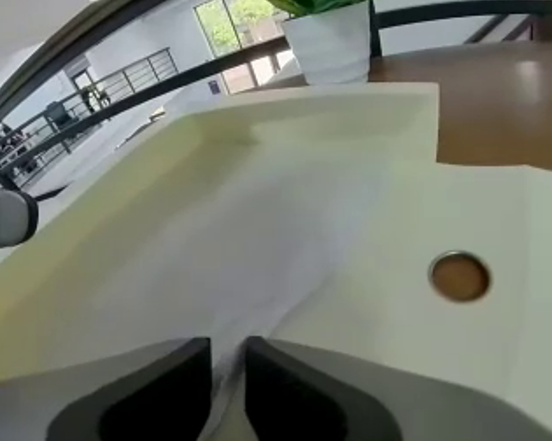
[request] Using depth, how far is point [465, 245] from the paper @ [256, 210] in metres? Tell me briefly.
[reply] I'd say 0.120 m.
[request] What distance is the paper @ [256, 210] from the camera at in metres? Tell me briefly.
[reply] Close to 0.174 m.
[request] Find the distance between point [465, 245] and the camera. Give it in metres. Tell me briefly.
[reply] Around 0.119 m.
